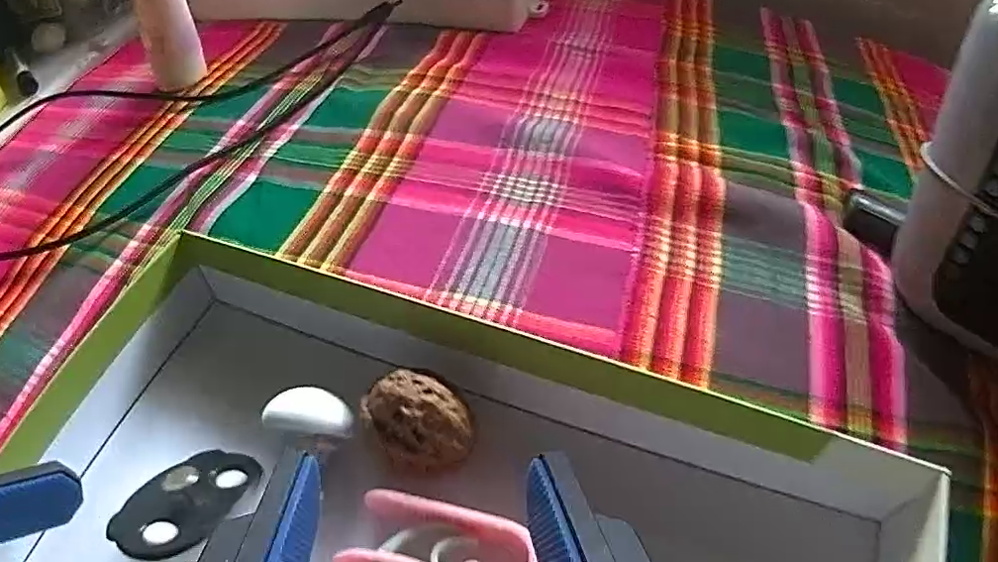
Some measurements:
Operator: With x increasing rightward in the image, would sorting the list [the black disc, the walnut] by descending x leave it unchanged?
Robot: no
Operator: If something is placed just left of the black disc in the picture, is it on the side of the black disc that faces the walnut?
Robot: no
